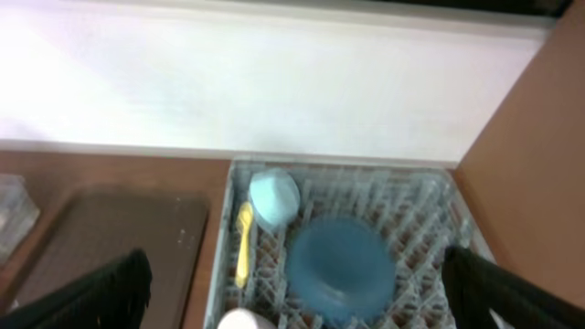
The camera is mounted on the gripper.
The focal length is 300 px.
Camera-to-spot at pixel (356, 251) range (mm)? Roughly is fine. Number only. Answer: 508
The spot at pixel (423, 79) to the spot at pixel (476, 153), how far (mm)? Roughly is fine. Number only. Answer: 278
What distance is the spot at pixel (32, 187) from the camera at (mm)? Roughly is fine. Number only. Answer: 660
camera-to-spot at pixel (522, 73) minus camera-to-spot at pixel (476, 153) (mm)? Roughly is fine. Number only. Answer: -128
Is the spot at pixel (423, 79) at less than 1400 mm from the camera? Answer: yes
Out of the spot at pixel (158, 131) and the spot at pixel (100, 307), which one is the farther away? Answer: spot at pixel (158, 131)
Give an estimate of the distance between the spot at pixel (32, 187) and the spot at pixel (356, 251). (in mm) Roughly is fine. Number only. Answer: 717
